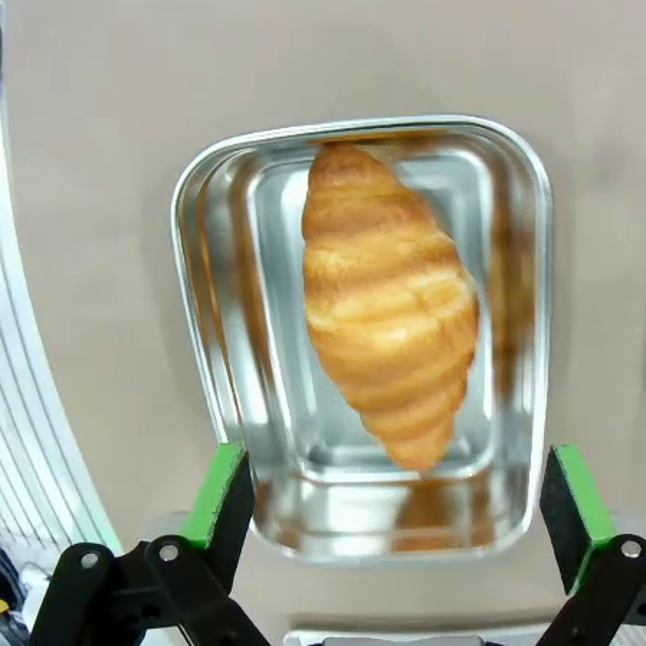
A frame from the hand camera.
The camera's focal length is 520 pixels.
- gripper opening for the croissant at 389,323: 7cm
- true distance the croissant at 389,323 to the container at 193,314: 7cm
